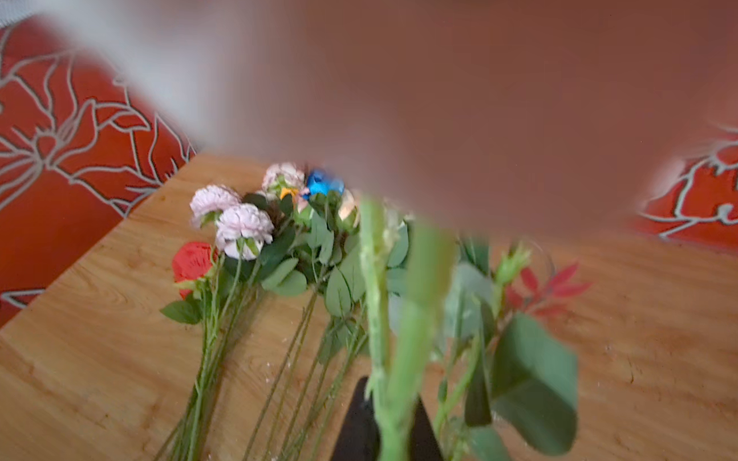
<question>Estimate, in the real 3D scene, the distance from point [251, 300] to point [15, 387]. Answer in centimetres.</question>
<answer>30.6</answer>
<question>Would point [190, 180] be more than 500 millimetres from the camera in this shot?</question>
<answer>yes</answer>
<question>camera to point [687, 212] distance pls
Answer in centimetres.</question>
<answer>49.7</answer>
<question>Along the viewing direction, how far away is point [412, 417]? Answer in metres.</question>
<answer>0.080</answer>
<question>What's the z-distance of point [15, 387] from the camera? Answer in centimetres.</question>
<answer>54.5</answer>
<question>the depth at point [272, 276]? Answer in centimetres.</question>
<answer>53.9</answer>
